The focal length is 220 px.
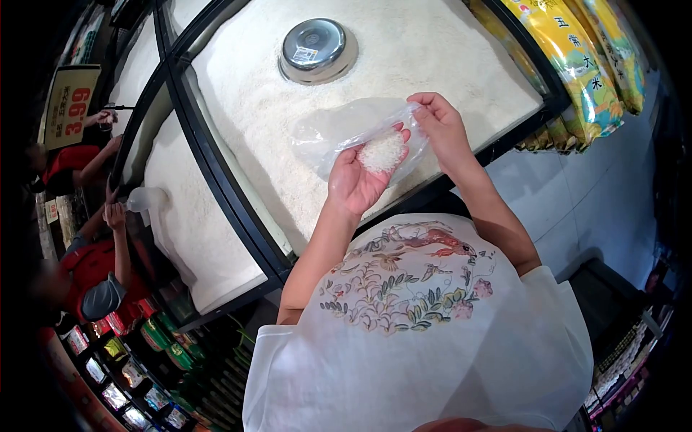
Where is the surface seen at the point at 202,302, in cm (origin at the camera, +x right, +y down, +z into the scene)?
(-71.2, 43.4, 80.3)

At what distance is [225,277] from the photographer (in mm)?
739

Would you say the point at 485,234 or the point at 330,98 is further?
the point at 330,98

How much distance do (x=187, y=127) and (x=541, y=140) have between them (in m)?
0.992

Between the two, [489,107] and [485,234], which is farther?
[489,107]

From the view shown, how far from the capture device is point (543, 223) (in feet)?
3.428

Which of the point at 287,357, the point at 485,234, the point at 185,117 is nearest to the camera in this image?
the point at 287,357

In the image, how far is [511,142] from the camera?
331 millimetres

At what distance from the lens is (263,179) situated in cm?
52.1

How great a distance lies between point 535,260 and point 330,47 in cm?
55.9

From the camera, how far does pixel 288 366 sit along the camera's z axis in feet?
0.534

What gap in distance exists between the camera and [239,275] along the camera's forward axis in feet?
2.368

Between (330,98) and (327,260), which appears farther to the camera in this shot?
(330,98)

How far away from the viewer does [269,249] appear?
1.514 feet

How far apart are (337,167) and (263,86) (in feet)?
1.232

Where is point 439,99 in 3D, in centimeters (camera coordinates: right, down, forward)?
(11.3, -14.5, 24.9)

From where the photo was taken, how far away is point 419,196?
388mm

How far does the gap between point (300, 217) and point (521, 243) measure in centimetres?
46.3

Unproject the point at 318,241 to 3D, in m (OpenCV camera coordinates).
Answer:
(-0.050, 0.046, 0.317)

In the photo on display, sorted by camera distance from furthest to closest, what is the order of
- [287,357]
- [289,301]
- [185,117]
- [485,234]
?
1. [185,117]
2. [289,301]
3. [485,234]
4. [287,357]

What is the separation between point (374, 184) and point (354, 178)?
0.029 m

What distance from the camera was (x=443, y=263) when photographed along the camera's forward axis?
20.0 cm

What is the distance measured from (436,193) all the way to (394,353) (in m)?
0.304
